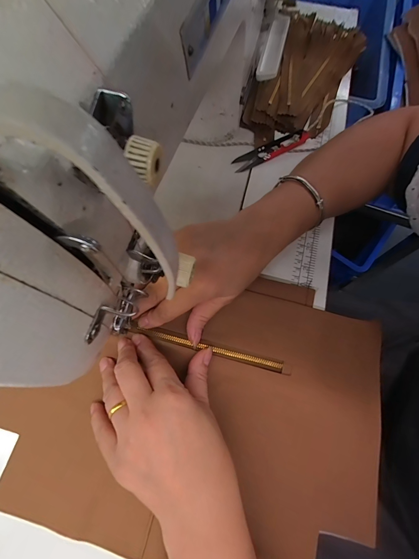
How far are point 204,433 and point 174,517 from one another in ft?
0.171

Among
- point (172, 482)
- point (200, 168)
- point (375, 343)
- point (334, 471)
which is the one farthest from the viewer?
point (200, 168)

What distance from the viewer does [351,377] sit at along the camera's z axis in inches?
10.32

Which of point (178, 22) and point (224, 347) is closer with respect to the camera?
point (178, 22)

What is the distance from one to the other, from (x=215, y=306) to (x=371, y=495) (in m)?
0.205

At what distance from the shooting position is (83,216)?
0.099m

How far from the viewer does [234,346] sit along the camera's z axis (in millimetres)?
270

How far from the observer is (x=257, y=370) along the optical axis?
265 mm

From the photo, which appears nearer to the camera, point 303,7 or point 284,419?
point 284,419

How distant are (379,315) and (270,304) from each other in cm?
29.4

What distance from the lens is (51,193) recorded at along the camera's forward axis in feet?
0.284

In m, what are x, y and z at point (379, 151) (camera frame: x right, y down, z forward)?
(0.178, -0.134, 0.287)

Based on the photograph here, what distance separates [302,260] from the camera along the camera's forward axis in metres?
0.310

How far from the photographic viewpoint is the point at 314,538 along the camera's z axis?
0.734 feet

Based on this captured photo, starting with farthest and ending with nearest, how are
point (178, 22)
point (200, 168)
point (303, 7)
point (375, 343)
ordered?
point (303, 7)
point (200, 168)
point (375, 343)
point (178, 22)

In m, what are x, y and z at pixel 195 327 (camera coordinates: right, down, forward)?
(-0.013, 0.046, 0.262)

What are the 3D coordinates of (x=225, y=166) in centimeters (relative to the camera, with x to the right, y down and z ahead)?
(2.0, -14.4, 34.9)

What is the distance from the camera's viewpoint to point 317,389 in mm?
258

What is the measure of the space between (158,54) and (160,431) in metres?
0.220

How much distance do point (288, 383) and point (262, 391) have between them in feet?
0.084

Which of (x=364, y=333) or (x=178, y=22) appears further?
(x=364, y=333)

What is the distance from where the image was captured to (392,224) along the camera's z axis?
69.8 centimetres
